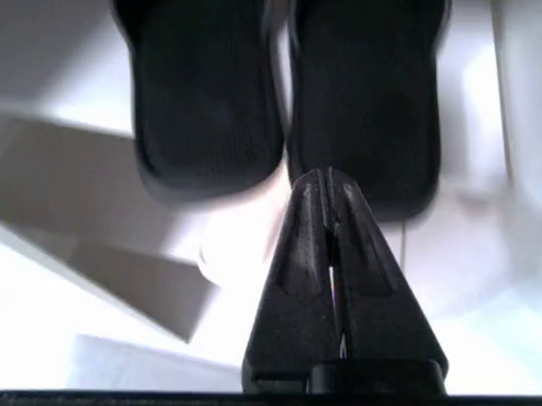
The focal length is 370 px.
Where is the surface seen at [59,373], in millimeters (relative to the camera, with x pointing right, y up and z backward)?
(-397, -323, -724)

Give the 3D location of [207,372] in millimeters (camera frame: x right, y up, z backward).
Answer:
(-115, -309, -681)

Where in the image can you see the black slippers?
(363, 107)

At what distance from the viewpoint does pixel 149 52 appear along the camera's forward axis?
251 millimetres

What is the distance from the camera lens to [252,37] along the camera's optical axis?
0.25m

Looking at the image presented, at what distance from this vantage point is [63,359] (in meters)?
0.73

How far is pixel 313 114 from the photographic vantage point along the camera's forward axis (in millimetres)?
230

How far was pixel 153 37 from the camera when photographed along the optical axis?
0.25 m

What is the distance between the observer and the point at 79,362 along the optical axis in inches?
28.60

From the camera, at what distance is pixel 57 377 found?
2.373 feet

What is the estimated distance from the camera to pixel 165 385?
2.290ft
